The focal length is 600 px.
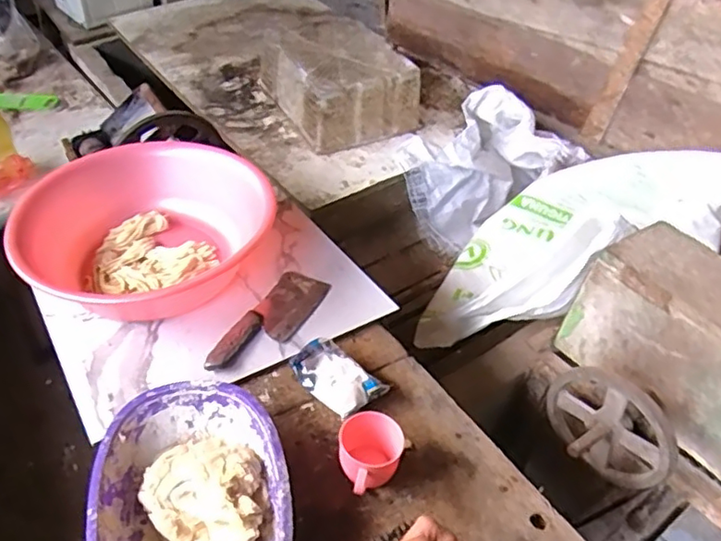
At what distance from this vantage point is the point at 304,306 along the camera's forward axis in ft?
3.077

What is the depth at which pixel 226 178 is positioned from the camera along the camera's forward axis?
104.4cm

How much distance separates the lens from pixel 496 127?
177.4 centimetres

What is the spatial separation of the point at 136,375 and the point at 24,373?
1.046 meters

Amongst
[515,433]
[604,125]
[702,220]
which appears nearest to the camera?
[515,433]

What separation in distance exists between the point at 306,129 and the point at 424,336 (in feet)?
2.535

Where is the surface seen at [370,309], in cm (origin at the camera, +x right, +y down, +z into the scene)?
(0.9, 6.2, 93.0)

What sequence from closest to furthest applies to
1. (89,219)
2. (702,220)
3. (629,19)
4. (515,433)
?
(89,219)
(515,433)
(702,220)
(629,19)

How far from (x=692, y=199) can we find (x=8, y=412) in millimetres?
1835

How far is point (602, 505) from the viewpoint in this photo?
3.600 ft

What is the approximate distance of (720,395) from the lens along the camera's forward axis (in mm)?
933

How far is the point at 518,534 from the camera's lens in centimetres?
70.3

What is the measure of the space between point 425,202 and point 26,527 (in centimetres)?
142.0

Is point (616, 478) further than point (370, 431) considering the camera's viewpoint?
Yes

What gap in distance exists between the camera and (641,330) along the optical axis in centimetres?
100.2

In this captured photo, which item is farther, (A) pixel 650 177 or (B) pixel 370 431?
(A) pixel 650 177

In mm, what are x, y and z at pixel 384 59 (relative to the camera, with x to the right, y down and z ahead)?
(54, -619, 1874)

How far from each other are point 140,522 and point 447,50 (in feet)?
5.926

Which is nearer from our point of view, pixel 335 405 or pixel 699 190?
pixel 335 405

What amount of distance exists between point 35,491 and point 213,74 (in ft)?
4.695

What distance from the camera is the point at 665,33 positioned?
1.649 meters

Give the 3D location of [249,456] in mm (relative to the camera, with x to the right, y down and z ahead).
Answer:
(-134, 222, 685)

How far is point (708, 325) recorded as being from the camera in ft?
2.949
